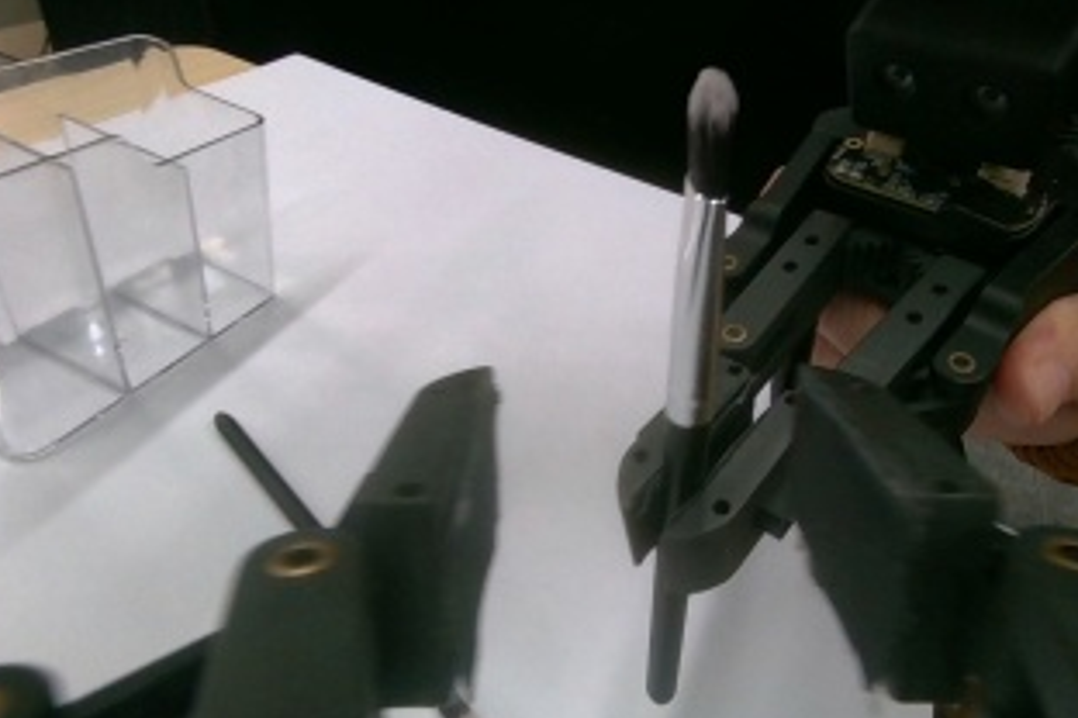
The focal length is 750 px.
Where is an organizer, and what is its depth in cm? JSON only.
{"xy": [57, 239], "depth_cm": 22.7}
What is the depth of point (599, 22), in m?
0.84
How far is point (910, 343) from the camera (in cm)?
14.8
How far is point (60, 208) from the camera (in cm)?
22.3
